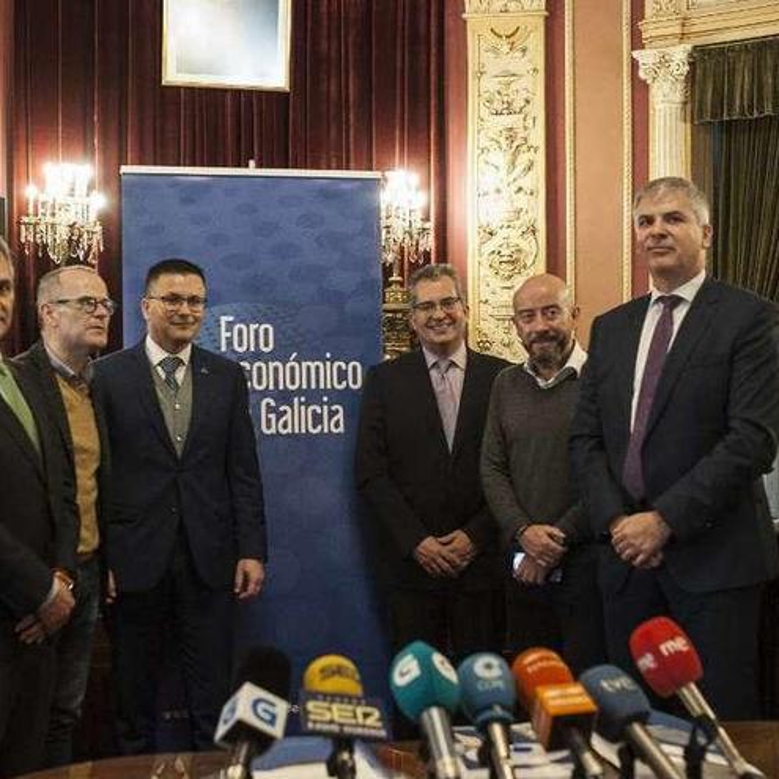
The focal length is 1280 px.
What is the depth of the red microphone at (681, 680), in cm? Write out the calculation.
Opposite edges: (649, 619), (736, 778)
Real size across the line of sight ≈ 21.1 cm
Size in the image = sqrt((736 - 649)^2 + (778 - 619)^2) = 181 px
Depth = focal length * real size / size in the image = 1280 * 21.1 / 181 = 149.2 cm
